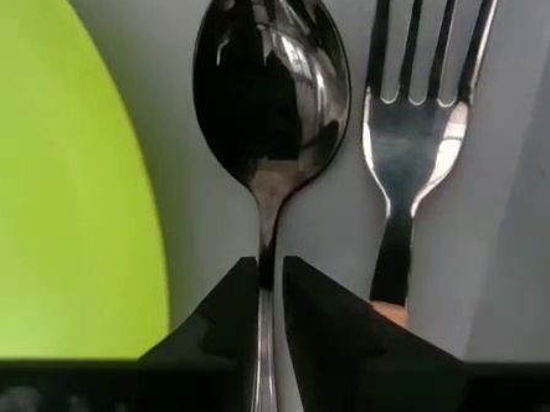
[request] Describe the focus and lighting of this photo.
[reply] The photo is slightly blurry and rather dimly lit, with bright reflections on the shiny metal.
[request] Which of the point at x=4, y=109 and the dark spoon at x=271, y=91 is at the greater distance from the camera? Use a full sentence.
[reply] Looking at the point at x=4, y=109 and the dark spoon at x=271, y=91, the one further back is the point at x=4, y=109.
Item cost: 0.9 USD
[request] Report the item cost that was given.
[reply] 0.9 USD
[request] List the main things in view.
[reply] A spoon, a fork, a bright green rounded object and dark gripper fingers are visible on a grey surface.
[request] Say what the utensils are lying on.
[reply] a plain grey surface
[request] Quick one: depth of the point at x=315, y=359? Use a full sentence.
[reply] The distance between the lens and the point at x=315, y=359 is 7.9 cm.
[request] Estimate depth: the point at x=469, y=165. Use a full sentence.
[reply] The point at x=469, y=165 has a depth from the camera of 9.8 cm.
